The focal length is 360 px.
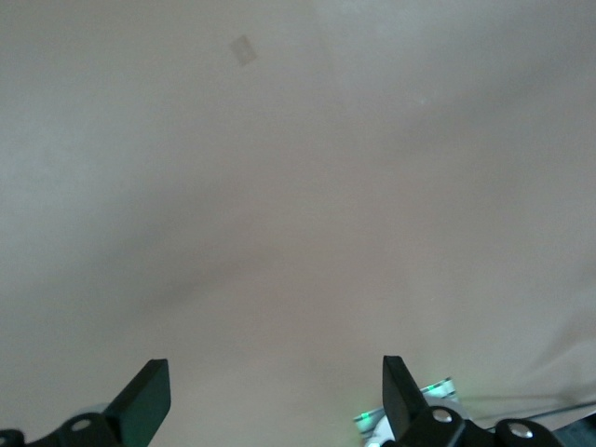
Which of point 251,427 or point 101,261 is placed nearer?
point 101,261

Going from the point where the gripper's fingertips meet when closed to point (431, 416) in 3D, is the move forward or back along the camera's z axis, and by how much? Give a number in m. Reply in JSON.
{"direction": "back", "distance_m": 0.060}

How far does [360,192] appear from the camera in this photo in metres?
0.523

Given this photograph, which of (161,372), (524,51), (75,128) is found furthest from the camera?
(524,51)

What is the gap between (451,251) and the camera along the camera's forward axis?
57.9cm

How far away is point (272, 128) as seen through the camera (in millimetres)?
475

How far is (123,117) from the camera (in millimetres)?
447

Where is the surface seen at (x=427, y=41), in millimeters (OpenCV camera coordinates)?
(163, -239, 460)

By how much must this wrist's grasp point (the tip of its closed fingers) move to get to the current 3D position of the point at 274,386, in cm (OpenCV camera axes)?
(-3.6, 21.8, 46.7)

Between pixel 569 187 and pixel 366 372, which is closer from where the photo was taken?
pixel 569 187

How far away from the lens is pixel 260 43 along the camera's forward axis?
0.437m

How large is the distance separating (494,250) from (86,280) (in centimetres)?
63.3

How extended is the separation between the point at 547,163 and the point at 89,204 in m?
0.664

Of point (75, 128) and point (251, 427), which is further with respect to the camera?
point (251, 427)

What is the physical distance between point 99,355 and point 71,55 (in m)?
0.432

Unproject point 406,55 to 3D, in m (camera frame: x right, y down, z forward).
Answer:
(0.136, -0.222, 0.463)

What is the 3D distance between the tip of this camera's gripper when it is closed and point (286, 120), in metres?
0.370

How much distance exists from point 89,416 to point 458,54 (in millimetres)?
535

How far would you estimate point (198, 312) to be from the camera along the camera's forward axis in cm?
56.0

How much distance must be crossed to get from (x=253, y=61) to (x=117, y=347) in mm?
472

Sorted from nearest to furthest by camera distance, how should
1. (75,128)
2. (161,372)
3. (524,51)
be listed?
(161,372), (75,128), (524,51)

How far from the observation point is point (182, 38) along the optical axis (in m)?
0.425

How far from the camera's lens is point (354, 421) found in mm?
691

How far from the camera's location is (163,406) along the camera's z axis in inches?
5.65

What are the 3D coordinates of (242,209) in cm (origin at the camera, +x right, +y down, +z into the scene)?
(-8.2, -2.5, 51.0)

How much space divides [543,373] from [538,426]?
2.566ft

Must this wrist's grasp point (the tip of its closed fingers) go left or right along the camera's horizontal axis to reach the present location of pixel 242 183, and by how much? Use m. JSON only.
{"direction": "left", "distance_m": 0.070}
